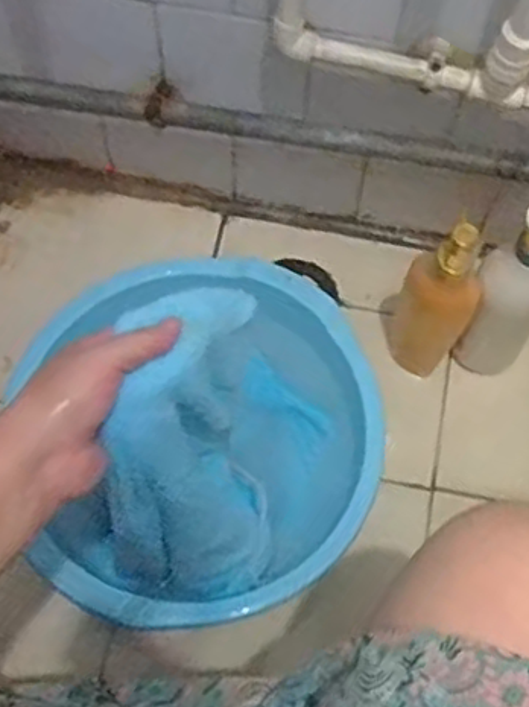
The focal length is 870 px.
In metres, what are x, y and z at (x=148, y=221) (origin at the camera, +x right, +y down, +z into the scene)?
(-0.144, -0.164, 1.080)

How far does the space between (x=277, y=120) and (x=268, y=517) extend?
0.397 metres

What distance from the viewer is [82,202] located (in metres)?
1.083

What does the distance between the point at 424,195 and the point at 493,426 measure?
0.281 metres

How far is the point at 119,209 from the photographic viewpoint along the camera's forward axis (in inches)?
42.29

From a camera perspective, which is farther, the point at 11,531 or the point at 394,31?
the point at 394,31

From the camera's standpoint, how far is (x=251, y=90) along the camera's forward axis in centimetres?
86.3

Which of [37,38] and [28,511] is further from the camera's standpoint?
[37,38]

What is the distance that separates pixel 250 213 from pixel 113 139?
0.610 feet

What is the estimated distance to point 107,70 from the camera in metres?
0.916

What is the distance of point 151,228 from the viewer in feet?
3.548

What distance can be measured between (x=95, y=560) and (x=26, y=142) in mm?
550

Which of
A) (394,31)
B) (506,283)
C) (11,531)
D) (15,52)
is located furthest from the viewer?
(15,52)

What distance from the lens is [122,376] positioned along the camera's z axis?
0.479 meters

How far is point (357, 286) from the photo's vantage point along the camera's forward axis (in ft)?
3.473

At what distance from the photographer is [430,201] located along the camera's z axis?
40.16 inches

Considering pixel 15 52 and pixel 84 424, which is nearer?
pixel 84 424

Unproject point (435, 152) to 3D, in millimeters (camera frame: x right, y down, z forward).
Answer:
(170, -199, 859)

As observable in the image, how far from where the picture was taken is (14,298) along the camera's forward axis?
104.9cm

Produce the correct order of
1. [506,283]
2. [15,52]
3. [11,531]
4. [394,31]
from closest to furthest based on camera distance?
1. [11,531]
2. [394,31]
3. [506,283]
4. [15,52]

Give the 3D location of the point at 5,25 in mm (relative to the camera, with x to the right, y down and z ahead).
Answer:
(-272, -345, 923)

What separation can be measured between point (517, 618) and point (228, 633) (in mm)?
518

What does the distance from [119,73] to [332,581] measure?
57.3cm
